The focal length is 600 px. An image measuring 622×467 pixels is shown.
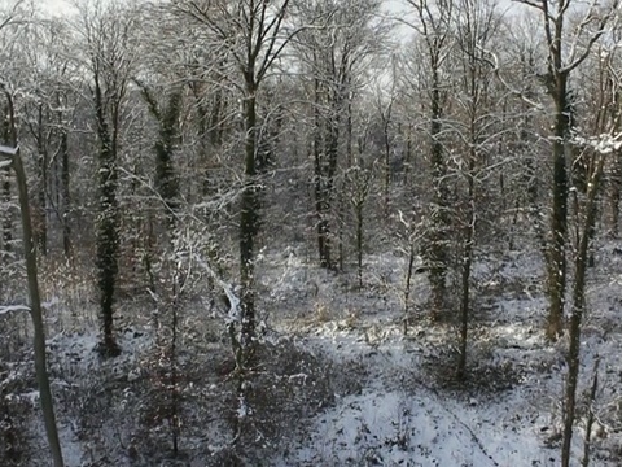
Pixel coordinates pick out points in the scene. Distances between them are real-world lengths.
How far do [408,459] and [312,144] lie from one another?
16.7 metres

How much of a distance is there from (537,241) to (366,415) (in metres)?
11.7

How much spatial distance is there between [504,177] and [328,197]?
8.35 m

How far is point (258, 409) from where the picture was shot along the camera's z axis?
39.4 ft

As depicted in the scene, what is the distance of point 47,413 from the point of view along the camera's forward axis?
29.5 ft

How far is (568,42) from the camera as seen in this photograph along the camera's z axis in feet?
40.1

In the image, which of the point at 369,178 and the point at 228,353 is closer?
the point at 228,353

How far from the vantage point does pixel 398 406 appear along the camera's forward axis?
1320 centimetres

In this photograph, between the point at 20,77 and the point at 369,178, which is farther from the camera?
the point at 369,178

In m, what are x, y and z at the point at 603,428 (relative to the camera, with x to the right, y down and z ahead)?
(5.92, 3.95, 11.76)

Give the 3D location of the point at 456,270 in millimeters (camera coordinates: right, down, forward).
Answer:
(3855, 977, 15584)

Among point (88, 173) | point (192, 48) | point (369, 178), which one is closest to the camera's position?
point (192, 48)

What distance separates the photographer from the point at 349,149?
2936cm

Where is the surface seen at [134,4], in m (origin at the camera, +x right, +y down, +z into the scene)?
(-4.87, -6.32, 16.86)

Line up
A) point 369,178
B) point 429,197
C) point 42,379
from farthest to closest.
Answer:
point 369,178 > point 429,197 > point 42,379

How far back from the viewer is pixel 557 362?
13699 millimetres

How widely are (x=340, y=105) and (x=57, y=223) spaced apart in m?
19.1

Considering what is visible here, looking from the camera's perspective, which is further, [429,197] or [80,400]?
[429,197]

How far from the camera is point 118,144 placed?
20.5 m

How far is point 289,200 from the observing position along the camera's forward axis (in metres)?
34.4

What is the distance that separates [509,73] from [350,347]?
1780 cm

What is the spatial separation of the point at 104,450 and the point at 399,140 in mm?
34322

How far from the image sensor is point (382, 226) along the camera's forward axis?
27.4m
